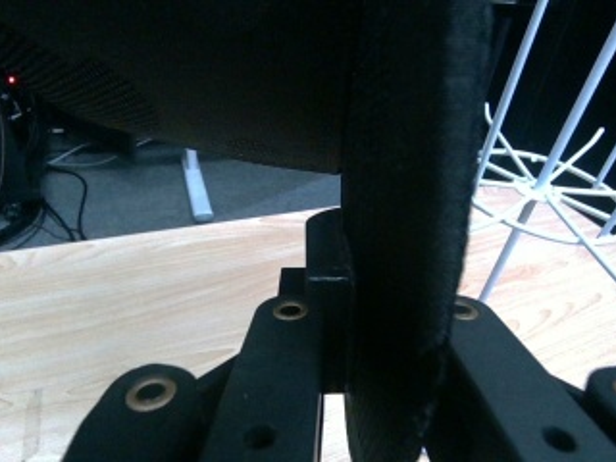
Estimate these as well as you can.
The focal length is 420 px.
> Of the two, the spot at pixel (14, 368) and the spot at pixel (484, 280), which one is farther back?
the spot at pixel (484, 280)
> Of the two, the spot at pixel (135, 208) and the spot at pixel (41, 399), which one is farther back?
the spot at pixel (135, 208)
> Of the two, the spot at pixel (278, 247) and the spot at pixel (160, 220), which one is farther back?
the spot at pixel (160, 220)
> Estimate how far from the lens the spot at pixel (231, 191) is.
approximately 168.8 cm
